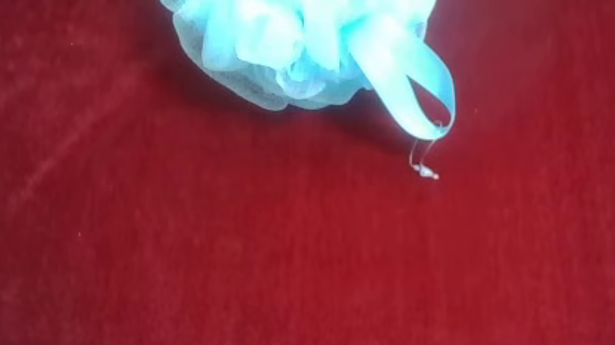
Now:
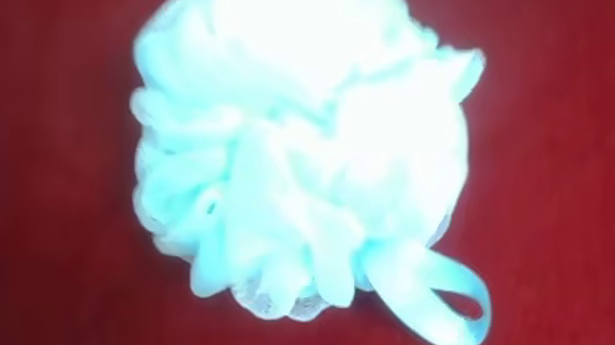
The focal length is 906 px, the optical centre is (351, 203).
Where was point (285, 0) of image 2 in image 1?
out of view
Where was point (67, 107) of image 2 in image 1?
out of view
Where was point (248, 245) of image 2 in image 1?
[251, 4]
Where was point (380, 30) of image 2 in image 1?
out of view
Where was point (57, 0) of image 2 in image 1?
out of view
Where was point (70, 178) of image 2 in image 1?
[97, 33]
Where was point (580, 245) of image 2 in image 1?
[538, 90]
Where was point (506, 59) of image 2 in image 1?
out of view
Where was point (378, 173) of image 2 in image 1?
out of view
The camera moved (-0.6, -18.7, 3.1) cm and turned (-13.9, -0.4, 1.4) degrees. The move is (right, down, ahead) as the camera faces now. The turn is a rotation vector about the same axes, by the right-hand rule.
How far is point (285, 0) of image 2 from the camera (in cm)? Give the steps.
In image 1: out of view, so can't triangulate
Depth by eye: about 31.8 cm
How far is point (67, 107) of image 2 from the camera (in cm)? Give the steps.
In image 1: out of view, so can't triangulate
Depth by eye: about 42.6 cm
